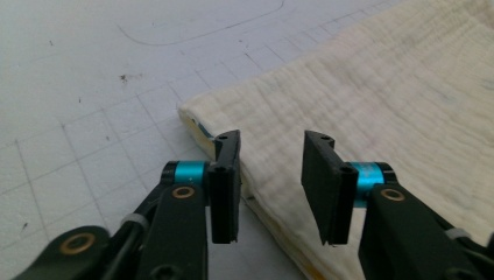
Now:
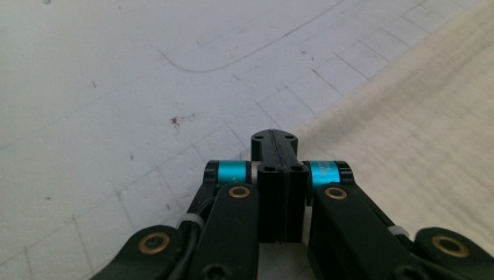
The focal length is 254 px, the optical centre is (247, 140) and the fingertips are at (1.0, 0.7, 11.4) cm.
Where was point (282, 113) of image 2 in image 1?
[215, 80]
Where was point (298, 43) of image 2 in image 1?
[237, 34]
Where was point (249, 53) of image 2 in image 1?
[196, 36]
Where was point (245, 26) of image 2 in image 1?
[195, 17]
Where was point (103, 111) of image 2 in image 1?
[57, 64]
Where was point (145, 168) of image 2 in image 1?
[90, 109]
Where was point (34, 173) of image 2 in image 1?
out of view
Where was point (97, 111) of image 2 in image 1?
[51, 63]
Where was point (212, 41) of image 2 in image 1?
[165, 24]
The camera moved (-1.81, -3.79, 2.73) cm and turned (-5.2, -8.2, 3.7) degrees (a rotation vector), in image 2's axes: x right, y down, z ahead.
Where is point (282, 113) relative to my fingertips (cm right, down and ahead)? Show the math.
Same point in image 1: (215, 80)
Lens distortion: small
With the camera's turn undone = (215, 80) rotated by (5.2, 8.2, -3.7) degrees = (247, 57)
Parallax in y = 57 - 113 = -56 px
Pixels from centre = 57 - 140 = -83 px
Depth = (focal length * move down - pixels from centre * move ahead) / parallax = (254 * (-3.79) - (-83) * 2.73) / (-56) = (-962.66 - (-226.59)) / (-56) = -736.07 / (-56) = 13.1 cm
Right of the camera = (x - centre x) * depth / focal length = (282 - 247) * 13.1 / 254 = 1.8 cm
Down from the camera = (y - centre y) * depth / focal length = (113 - 140) * 13.1 / 254 = -1.4 cm
From the fingertips = (right, down, depth) - fingertips = (1.8, -1.4, 13.1) - (1.0, 0.7, 11.4) = (0.8, -2.1, 1.7) cm
Between the fingers? no
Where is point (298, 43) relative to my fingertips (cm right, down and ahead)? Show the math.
Same point in image 1: (237, 34)
Lens distortion: small
With the camera's turn undone = (237, 34) rotated by (5.2, 8.2, -3.7) degrees = (266, 5)
Parallax in y = 5 - 43 = -38 px
Pixels from centre = 5 - 140 = -135 px
Depth = (focal length * move down - pixels from centre * move ahead) / parallax = (254 * (-3.79) - (-135) * 2.73) / (-38) = (-962.66 - (-368.55)) / (-38) = -594.11 / (-38) = 15.6 cm
Right of the camera = (x - centre x) * depth / focal length = (298 - 247) * 15.6 / 254 = 3.1 cm
Down from the camera = (y - centre y) * depth / focal length = (43 - 140) * 15.6 / 254 = -6.0 cm
From the fingertips = (right, down, depth) - fingertips = (3.1, -6.0, 15.6) - (1.0, 0.7, 11.4) = (2.1, -6.7, 4.2) cm
Between the fingers? no
